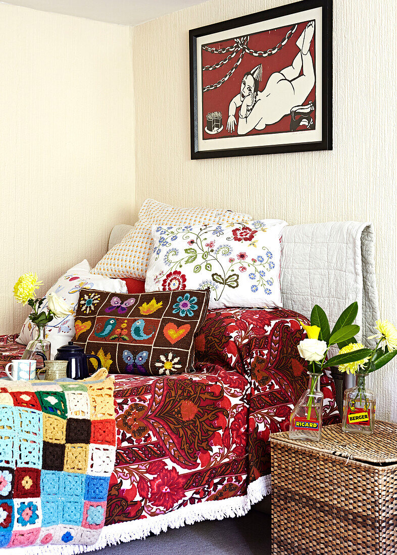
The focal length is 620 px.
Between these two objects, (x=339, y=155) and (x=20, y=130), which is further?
(x=20, y=130)

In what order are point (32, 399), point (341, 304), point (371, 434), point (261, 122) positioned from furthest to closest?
point (261, 122) > point (341, 304) > point (371, 434) > point (32, 399)

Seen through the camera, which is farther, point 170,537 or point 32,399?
point 170,537

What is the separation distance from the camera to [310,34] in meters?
2.57

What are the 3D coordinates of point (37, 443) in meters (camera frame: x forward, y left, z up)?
(1.60, 0.42, -0.43)

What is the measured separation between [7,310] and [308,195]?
1613mm

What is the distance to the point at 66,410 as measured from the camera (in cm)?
167

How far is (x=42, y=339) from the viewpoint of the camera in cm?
202

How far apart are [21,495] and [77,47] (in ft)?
8.25

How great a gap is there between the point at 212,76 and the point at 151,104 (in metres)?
0.53

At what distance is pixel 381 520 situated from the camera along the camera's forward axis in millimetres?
1688

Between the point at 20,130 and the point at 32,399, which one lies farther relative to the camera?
the point at 20,130

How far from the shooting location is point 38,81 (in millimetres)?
3180

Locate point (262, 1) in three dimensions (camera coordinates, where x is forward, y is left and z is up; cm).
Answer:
(278, -29, 124)

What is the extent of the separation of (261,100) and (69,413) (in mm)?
1721

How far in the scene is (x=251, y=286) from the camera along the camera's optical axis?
2.38m

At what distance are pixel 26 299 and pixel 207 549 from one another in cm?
104

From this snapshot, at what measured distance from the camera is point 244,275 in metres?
2.39

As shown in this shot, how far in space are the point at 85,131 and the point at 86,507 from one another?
2.26m

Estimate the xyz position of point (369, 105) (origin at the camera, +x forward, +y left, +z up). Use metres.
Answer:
(2.40, -0.67, 0.67)

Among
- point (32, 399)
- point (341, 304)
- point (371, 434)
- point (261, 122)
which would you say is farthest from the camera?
point (261, 122)

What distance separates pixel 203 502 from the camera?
193 cm

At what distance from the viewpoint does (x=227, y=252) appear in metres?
2.43
